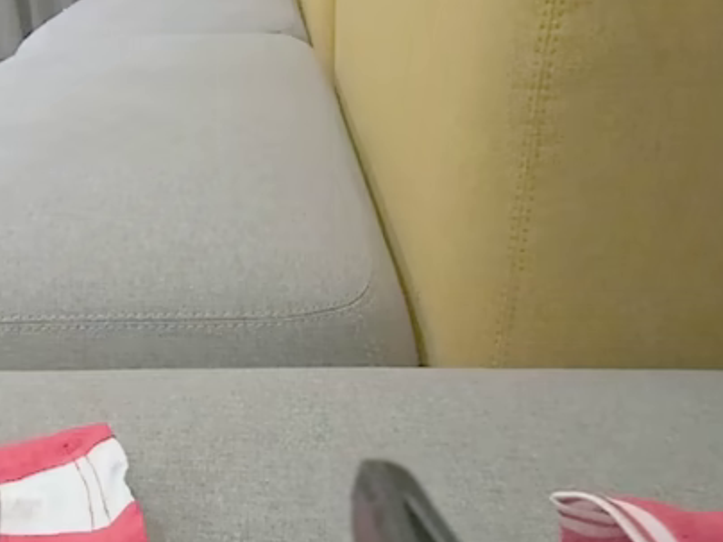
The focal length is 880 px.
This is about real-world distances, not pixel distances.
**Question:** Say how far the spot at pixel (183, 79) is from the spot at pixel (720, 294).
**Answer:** 74.7 cm

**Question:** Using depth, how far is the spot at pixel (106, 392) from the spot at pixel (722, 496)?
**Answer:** 26.2 cm

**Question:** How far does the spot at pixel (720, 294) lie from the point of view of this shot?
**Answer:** 55.5 cm

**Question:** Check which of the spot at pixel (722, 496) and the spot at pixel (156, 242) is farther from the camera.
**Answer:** the spot at pixel (156, 242)

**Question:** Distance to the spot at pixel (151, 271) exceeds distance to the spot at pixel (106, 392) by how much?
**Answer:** 20.6 cm

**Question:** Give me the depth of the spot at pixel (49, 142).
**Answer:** 85.6 cm

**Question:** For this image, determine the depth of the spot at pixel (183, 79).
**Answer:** 112.0 cm

